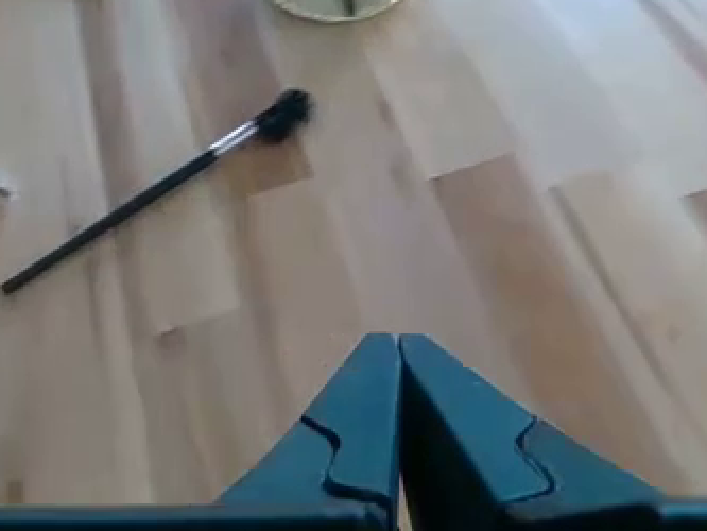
**What distance separates the spot at pixel column 646, row 139 from the camera? Answer in a sentence.**
The depth of the spot at pixel column 646, row 139 is 288 mm.

**What's the distance to the spot at pixel column 115, row 32 from the camera position? Answer in a sentence.**
Looking through the camera, the spot at pixel column 115, row 32 is about 342 mm away.

**what depth is the spot at pixel column 671, row 453 at
Answer in a sentence.**
The estimated depth of the spot at pixel column 671, row 453 from the camera is 225 mm.

**Depth to the spot at pixel column 351, row 209, please. Answer in a sentence.**
Judging by eye, the spot at pixel column 351, row 209 is 280 mm from the camera.

